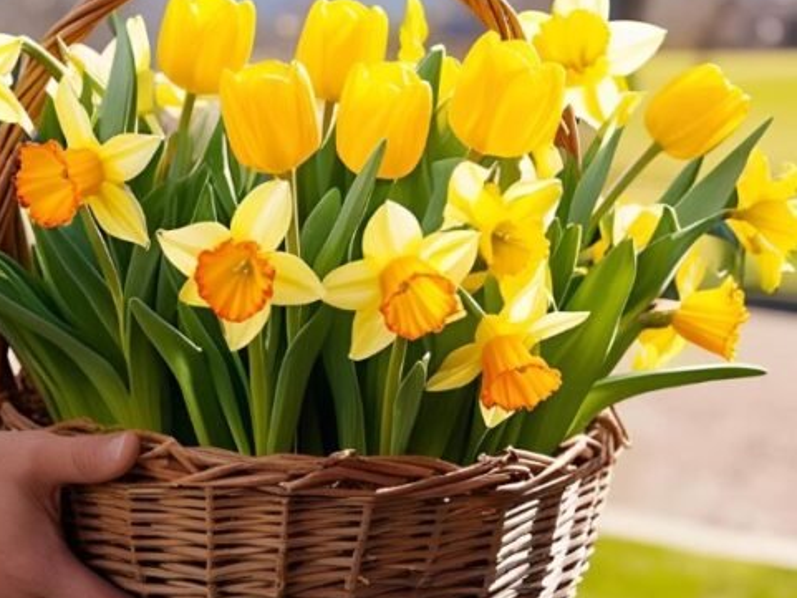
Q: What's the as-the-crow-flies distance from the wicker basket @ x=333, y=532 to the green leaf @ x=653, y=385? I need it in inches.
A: 8.0
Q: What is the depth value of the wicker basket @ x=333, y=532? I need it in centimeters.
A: 125.4
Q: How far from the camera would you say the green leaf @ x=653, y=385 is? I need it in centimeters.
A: 134.2
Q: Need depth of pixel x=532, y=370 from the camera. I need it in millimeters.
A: 1225
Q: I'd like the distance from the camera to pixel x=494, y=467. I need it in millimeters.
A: 1259
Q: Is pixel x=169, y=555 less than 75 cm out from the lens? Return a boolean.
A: False
